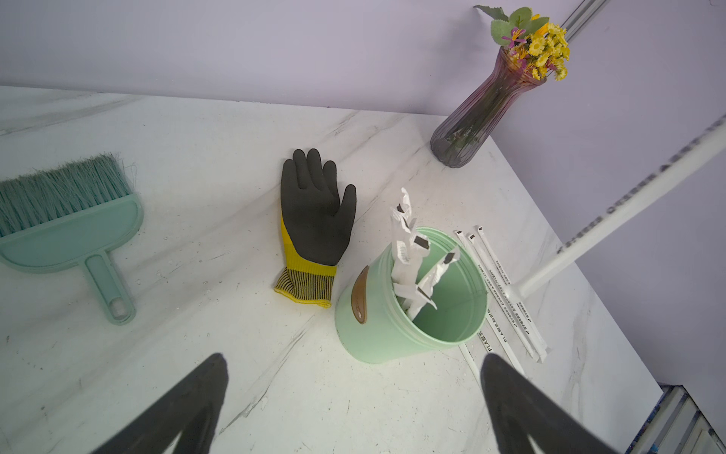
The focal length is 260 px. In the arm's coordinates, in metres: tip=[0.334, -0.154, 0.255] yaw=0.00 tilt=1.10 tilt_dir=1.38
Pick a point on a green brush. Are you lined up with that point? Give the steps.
Green brush: pixel (67, 220)
Where the gripper would land if it went straight down: (281, 395)
Gap right in the image ≈ -0.251 m
Gap up in the image ≈ 0.145 m
Image right, in the arm's axes = (cos(yaw), sin(yaw)) = (cos(0.00), sin(0.00)) = (1.000, 0.000)
Image up, in the arm's axes = (-sin(yaw), cos(yaw)) = (0.000, 1.000)
Move = gap right × image right + gap up × image up = -0.251 × (1.000, 0.000) + 0.145 × (0.000, 1.000) = (-0.251, 0.145) m
Goal = tip + move = (0.334, -0.154) + (-0.251, 0.145) = (0.083, -0.009) m
Length of the move = √((-0.251)² + 0.145²) = 0.290 m
Lined up (within 0.02 m)? 0.290 ≥ 0.02, so no
